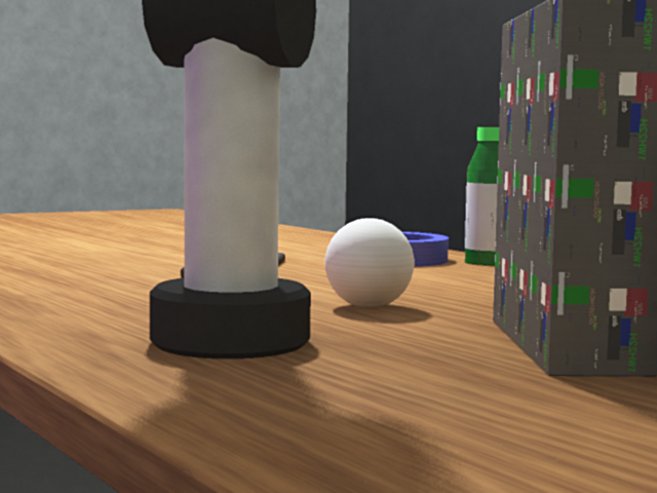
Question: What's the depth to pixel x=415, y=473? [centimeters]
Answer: 38.2

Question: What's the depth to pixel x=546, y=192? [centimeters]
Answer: 55.0

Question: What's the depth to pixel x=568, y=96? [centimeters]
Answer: 52.6

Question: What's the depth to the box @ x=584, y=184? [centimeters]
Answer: 53.1

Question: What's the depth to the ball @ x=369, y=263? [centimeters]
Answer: 71.6

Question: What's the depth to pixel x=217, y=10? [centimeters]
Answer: 56.2

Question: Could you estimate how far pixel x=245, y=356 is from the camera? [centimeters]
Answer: 57.4

